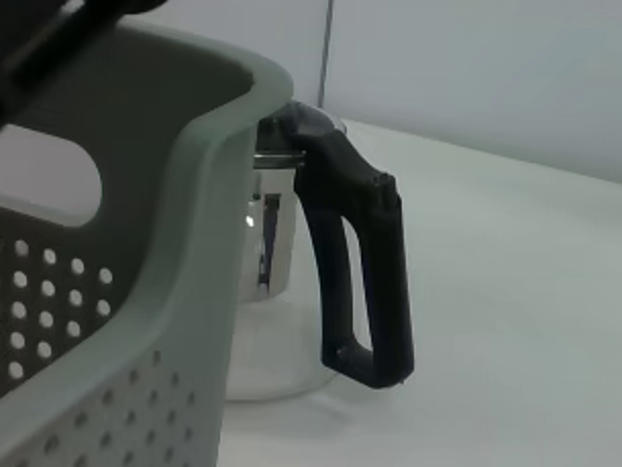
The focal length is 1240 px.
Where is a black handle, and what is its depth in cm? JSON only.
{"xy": [339, 188], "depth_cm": 50.1}
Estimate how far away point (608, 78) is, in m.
0.882
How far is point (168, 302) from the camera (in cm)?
25.8
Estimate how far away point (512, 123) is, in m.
0.913
